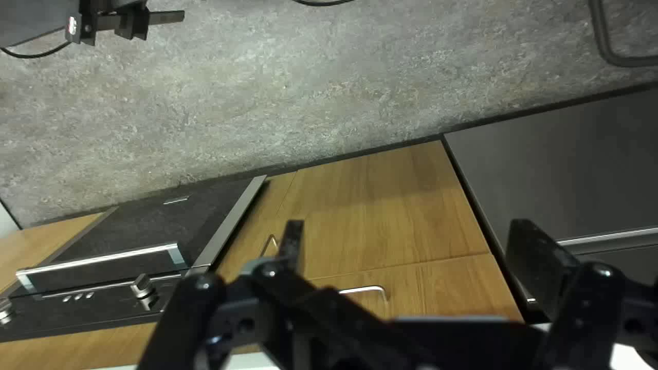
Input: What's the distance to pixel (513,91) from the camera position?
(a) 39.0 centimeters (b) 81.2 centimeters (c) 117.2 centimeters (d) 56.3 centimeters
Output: (c) 117.2 centimeters
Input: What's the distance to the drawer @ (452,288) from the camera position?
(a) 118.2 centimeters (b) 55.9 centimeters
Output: (b) 55.9 centimeters
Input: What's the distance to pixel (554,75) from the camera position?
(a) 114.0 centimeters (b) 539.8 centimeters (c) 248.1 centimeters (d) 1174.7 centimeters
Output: (a) 114.0 centimeters
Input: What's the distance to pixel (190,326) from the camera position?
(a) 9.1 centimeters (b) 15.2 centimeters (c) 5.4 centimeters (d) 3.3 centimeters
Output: (a) 9.1 centimeters
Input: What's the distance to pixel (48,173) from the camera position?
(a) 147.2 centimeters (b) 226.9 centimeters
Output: (a) 147.2 centimeters
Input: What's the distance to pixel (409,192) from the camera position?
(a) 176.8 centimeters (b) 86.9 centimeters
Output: (b) 86.9 centimeters
